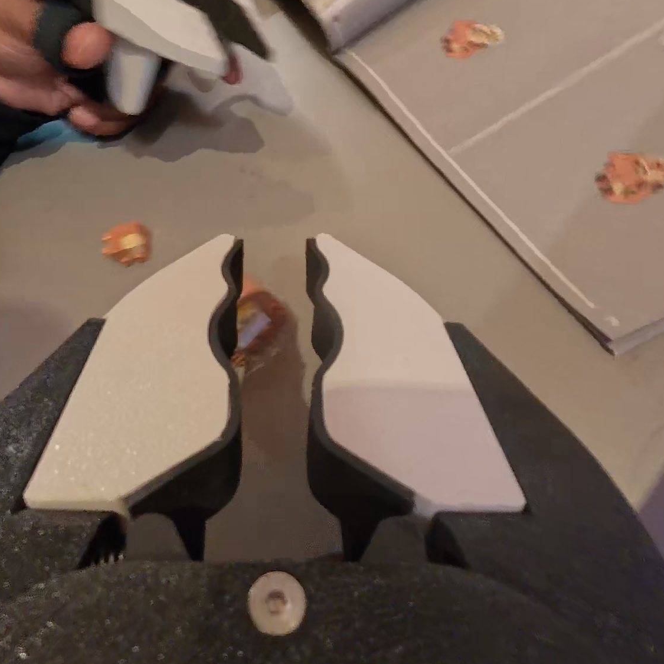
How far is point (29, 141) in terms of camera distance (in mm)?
305

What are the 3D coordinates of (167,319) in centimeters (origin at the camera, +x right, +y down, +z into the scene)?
(-3.3, -0.3, 9.2)

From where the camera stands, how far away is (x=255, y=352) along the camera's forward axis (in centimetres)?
19.6

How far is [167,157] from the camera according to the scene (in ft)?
0.834

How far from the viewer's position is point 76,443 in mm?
68

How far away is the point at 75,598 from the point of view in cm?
5.0

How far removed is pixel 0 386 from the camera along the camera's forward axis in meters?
0.231

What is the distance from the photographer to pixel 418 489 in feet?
0.230

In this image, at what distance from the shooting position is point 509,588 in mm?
62

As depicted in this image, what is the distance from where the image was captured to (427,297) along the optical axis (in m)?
0.183

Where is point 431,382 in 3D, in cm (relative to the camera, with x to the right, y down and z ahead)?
(1.6, 0.8, 8.6)

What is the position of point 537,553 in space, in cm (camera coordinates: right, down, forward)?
(2.4, 2.6, 6.6)
